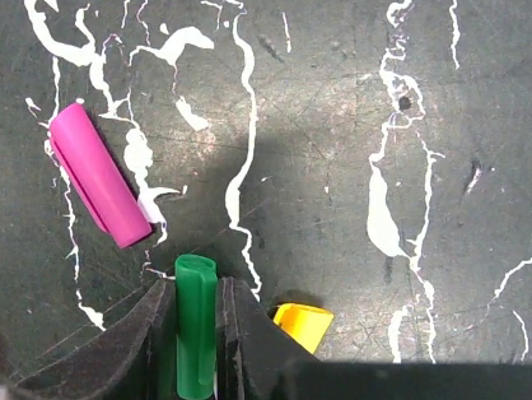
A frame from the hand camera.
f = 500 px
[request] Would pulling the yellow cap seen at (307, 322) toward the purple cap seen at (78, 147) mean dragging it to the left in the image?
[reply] Yes
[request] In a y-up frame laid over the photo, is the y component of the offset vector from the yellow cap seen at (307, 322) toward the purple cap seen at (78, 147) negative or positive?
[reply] Positive
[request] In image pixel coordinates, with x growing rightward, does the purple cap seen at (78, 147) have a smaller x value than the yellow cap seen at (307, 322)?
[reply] Yes
